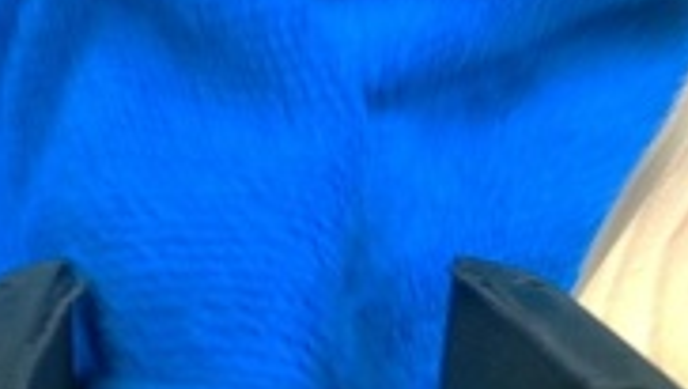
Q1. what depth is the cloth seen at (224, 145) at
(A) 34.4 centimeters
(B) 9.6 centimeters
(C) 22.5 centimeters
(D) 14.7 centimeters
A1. B

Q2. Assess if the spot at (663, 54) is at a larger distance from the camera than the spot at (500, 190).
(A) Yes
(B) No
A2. A

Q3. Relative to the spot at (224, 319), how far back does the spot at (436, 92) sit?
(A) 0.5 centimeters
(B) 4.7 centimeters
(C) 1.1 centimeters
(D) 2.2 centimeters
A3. B

